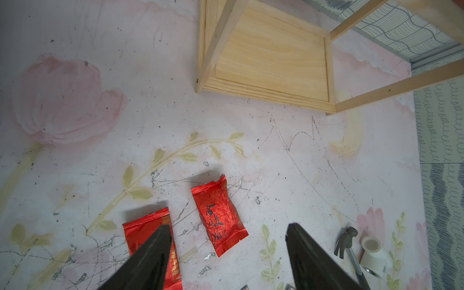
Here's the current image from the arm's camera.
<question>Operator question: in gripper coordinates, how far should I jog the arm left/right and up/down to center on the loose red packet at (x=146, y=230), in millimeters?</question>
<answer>Go 106mm left and 102mm down.</answer>
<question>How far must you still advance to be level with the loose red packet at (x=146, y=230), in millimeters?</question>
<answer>About 75mm along the axis.</answer>
